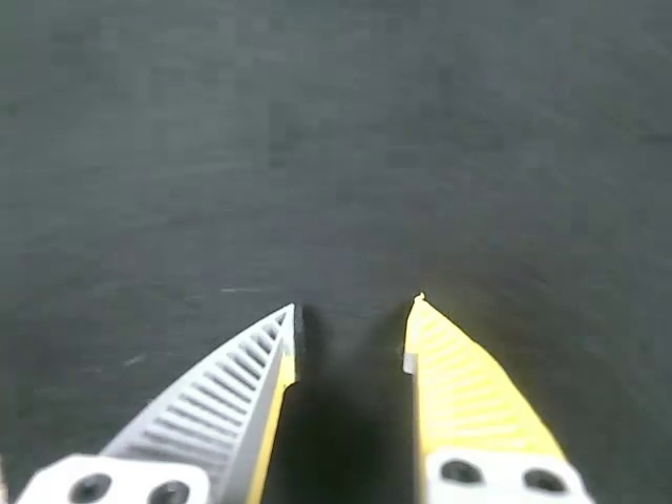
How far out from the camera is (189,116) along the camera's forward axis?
0.444ft

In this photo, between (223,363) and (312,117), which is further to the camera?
(312,117)

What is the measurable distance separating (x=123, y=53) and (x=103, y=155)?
0.029 m

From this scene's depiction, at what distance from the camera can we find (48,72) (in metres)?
0.137

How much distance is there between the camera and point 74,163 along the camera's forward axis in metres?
0.139

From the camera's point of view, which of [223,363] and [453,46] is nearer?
[223,363]

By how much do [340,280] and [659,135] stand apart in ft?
0.317

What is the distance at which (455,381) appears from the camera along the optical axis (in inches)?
3.85

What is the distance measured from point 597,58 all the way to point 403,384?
103 millimetres

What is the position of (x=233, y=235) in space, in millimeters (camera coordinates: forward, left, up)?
(138, 26, 3)

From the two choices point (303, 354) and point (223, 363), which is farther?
point (303, 354)

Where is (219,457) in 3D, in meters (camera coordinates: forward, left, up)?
(0.079, 0.017, -0.035)

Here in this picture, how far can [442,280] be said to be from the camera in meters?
0.137

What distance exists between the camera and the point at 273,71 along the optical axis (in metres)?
0.133

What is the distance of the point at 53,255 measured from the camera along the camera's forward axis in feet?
0.452

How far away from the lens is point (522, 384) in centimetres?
13.9

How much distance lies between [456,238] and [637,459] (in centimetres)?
8.6

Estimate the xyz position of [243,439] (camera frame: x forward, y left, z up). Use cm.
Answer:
(8.4, 1.4, -3.4)

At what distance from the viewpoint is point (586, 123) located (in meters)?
0.132

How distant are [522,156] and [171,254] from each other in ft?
0.339

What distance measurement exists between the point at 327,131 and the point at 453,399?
0.078m
